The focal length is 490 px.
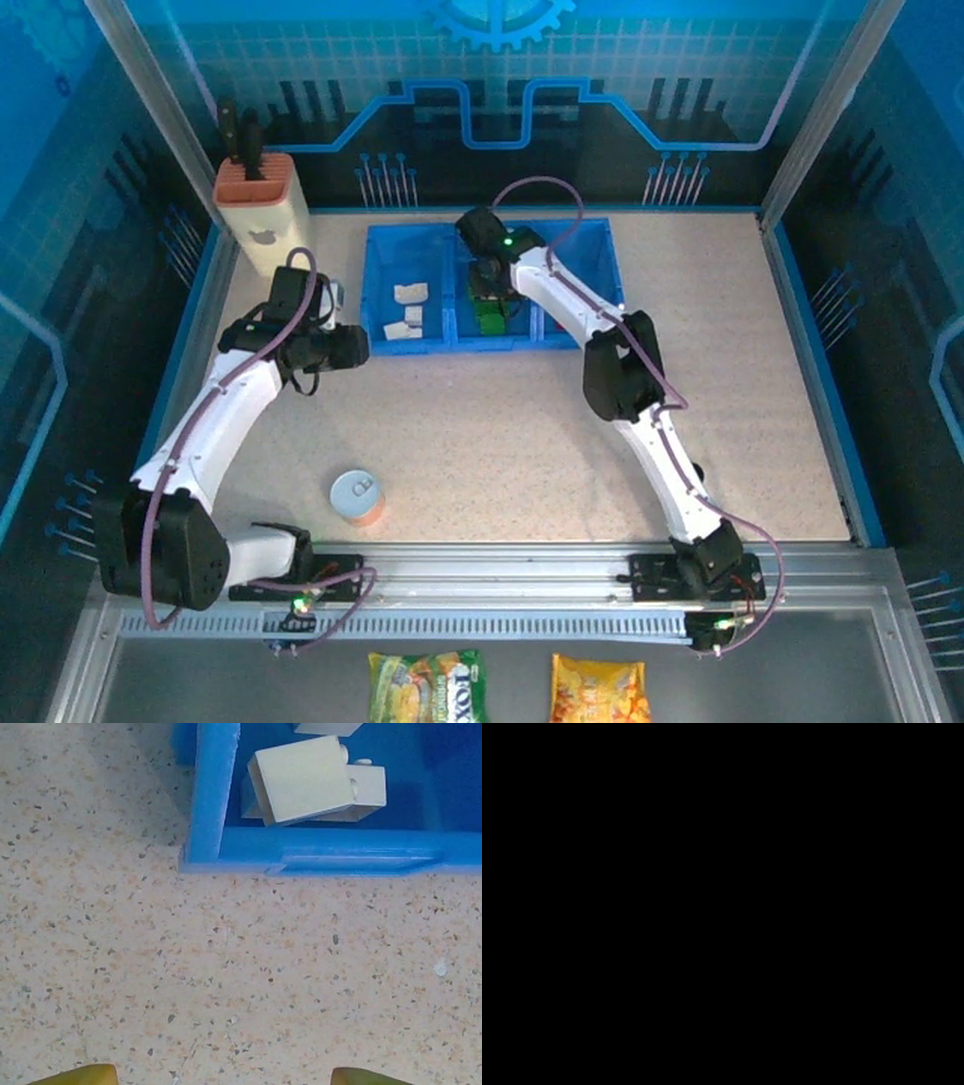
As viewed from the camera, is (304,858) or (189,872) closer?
(304,858)

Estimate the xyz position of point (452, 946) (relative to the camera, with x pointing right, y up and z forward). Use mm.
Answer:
(118, -24, 276)

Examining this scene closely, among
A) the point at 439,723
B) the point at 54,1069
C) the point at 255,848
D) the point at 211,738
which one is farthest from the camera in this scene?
the point at 439,723

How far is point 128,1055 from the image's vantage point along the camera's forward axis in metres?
0.23

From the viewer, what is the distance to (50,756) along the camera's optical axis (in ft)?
0.78

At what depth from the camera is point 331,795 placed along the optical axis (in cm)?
21.2

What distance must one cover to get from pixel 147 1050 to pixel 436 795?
202 mm

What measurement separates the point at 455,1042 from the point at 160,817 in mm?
200

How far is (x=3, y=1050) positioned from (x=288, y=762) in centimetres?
18.4

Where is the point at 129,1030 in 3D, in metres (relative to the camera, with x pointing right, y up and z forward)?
(-0.054, -0.062, 0.234)

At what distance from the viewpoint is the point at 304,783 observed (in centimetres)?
20.9

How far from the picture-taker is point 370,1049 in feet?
0.85

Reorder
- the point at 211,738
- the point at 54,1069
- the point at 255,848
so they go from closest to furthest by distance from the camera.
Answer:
the point at 211,738 → the point at 255,848 → the point at 54,1069

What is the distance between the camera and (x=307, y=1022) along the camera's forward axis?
0.25 meters

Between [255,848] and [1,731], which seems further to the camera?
[1,731]

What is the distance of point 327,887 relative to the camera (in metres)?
0.26

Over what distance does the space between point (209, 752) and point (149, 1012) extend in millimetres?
136

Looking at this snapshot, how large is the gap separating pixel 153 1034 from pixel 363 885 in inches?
5.33

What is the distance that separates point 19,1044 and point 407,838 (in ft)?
0.65

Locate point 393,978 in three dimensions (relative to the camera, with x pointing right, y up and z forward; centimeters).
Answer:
(8.2, -4.0, 26.6)

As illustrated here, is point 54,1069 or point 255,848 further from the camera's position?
point 54,1069

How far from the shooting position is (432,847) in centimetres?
21.6

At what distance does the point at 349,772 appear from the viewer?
9.08 inches
